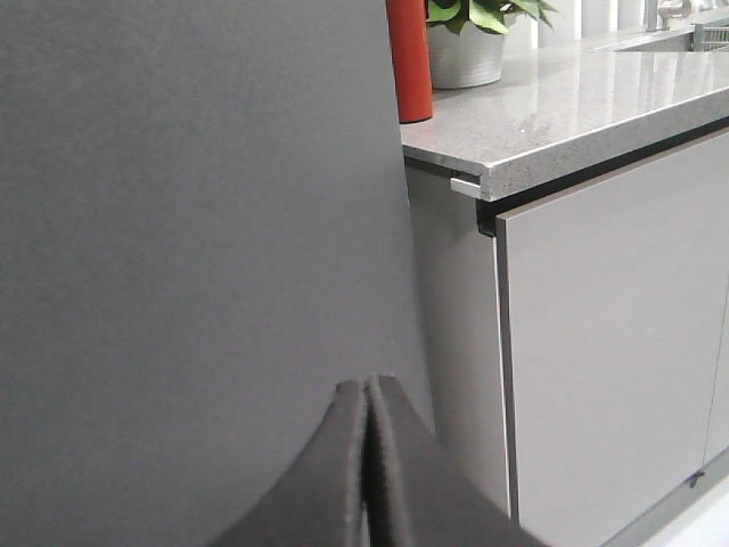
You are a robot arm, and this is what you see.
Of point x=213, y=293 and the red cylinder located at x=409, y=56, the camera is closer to point x=213, y=293.
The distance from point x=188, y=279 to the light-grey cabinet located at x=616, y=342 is 652 mm.
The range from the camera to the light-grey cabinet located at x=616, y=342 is 846 mm.
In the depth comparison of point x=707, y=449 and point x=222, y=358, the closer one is point x=222, y=358.
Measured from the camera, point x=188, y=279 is 485 mm away.
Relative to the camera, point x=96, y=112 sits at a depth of 404 mm.
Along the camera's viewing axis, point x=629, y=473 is 975 mm out.
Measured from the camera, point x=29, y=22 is 367 mm away.
